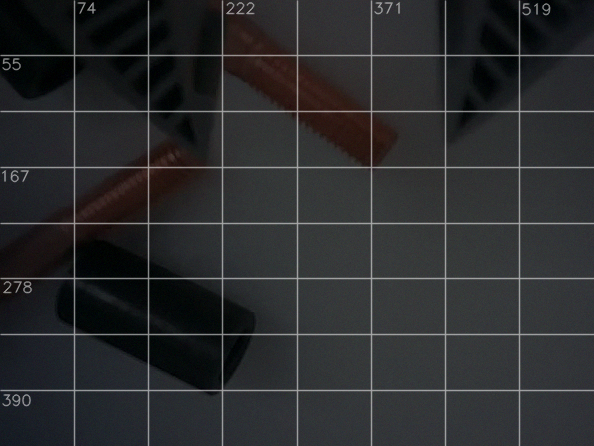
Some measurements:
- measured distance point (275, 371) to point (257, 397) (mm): 11
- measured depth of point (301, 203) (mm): 174
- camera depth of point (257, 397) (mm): 156
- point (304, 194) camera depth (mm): 175
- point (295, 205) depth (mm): 174
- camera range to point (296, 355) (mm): 162
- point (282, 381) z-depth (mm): 159
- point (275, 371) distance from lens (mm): 160
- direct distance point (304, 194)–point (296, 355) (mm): 64
